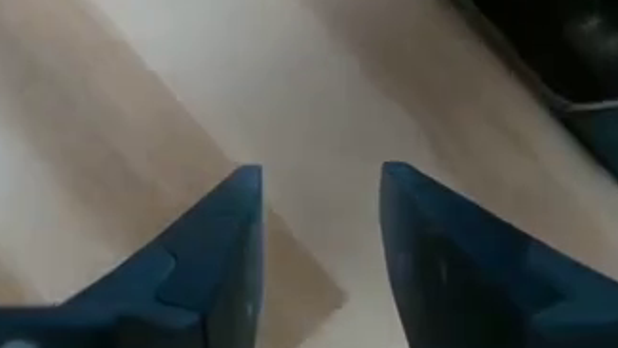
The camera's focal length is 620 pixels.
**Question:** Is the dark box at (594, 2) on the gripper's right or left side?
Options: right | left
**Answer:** right

